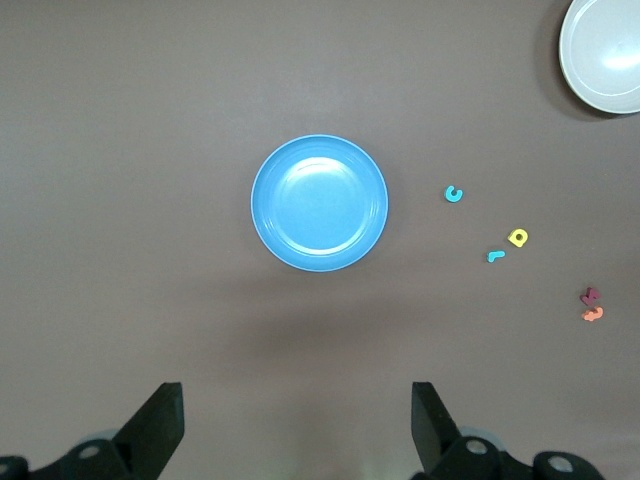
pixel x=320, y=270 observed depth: 578 mm
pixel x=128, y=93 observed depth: 551 mm
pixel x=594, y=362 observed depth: 638 mm
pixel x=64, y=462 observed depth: 101 mm
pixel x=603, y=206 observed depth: 594 mm
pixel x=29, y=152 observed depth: 561 mm
